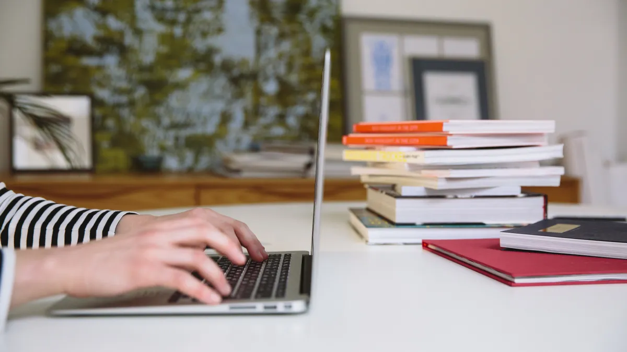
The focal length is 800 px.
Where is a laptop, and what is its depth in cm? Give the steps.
Pixel: (245, 279)
Opposite edges: (50, 314), (318, 217)
Apparent size = sqrt((318 - 50)**2 + (314 - 217)**2) = 285 px
Actual size ~ 25.0 cm
Depth = focal length * actual size / apparent size = 800 * 25.0 / 285 = 70.2 cm
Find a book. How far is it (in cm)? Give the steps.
Pixel: (453, 155)
Opposite edges: (342, 155), (562, 153)
Apparent size = sqrt((562 - 342)**2 + (155 - 153)**2) = 220 px
Actual size ~ 26.5 cm
Depth = focal length * actual size / apparent size = 800 * 26.5 / 220 = 96.4 cm
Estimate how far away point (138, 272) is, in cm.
66.4
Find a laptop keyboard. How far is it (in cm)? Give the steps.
Pixel: (251, 278)
Opposite edges: (168, 299), (288, 271)
Apparent size = sqrt((288 - 168)**2 + (299 - 271)**2) = 123 px
Actual size ~ 11.6 cm
Depth = focal length * actual size / apparent size = 800 * 11.6 / 123 = 75.4 cm
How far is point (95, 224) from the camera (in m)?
0.855
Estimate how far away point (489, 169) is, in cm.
97.4
